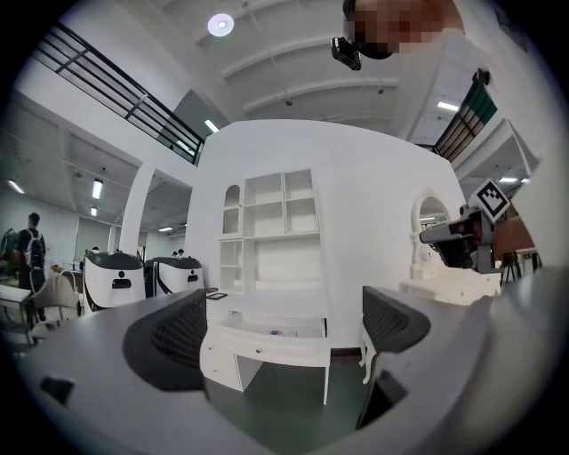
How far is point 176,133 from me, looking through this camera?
Roughly 190.5 centimeters from the viewpoint.
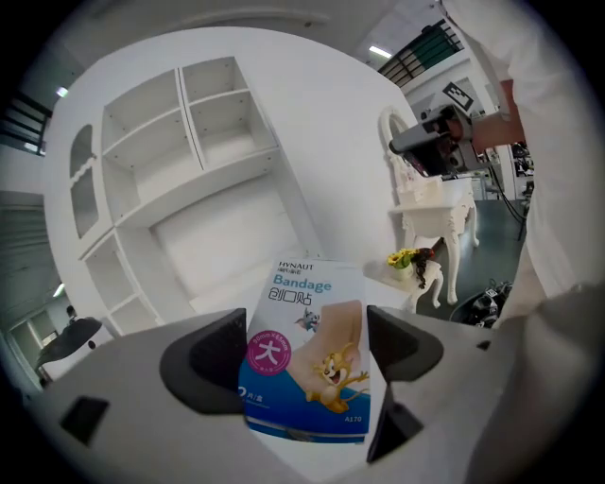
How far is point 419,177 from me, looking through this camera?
Roughly 84.9 centimeters from the viewpoint.
